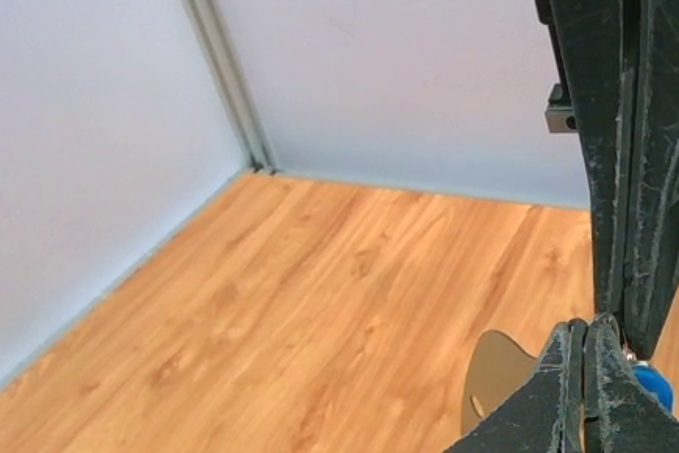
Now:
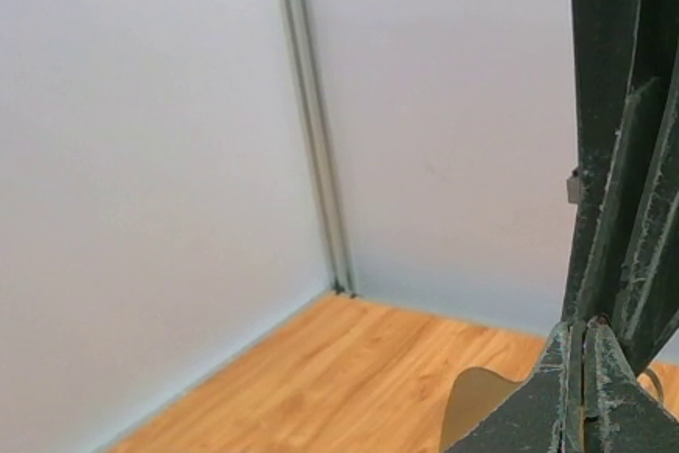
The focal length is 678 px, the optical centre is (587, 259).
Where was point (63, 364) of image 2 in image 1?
out of view
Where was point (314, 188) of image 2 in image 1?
[206, 55]
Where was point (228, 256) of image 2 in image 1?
[120, 143]
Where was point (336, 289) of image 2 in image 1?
[253, 167]
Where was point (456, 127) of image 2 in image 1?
out of view
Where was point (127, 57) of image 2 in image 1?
out of view
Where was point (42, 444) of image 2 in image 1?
out of view
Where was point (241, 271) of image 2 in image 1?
[139, 158]
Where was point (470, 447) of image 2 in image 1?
on the gripper
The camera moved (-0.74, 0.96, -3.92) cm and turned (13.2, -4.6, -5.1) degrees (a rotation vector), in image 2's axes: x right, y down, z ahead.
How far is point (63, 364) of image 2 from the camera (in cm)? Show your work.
Same point in image 1: out of view, so can't triangulate
Depth ≈ 71.3 cm
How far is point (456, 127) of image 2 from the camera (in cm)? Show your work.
Same point in image 1: out of view, so can't triangulate
Depth ≈ 94.7 cm
